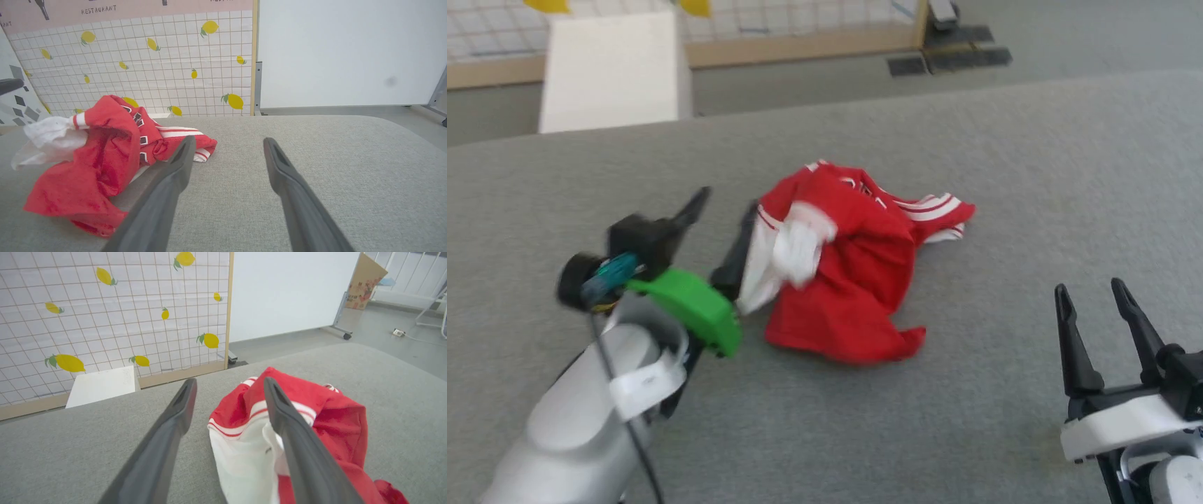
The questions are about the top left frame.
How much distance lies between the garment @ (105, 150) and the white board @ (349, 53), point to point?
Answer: That's roughly 120.6 centimeters.
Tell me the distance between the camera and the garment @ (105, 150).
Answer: Maybe 21.9 centimeters.
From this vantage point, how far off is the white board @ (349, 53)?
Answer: I'd say 94.3 centimeters.
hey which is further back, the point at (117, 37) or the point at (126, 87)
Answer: Probably the point at (126, 87).
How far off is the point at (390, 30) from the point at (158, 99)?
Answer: My estimate is 130.7 centimeters.
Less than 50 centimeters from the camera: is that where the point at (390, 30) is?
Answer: no
